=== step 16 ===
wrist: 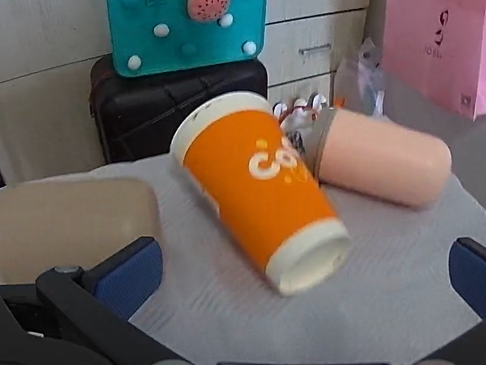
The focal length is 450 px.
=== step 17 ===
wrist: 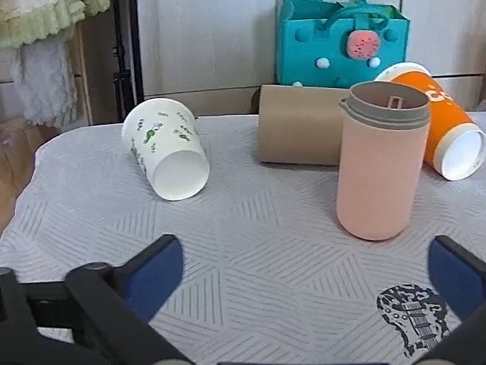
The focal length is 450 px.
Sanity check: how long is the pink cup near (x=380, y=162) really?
119 millimetres
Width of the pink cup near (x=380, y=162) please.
58 millimetres
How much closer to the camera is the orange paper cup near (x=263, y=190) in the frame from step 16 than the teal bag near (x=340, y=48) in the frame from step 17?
670 millimetres
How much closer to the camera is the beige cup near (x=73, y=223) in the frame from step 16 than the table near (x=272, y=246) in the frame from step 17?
92 millimetres
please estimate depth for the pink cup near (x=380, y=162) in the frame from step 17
301 millimetres
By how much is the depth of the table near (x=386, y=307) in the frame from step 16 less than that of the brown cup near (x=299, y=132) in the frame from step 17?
121 millimetres
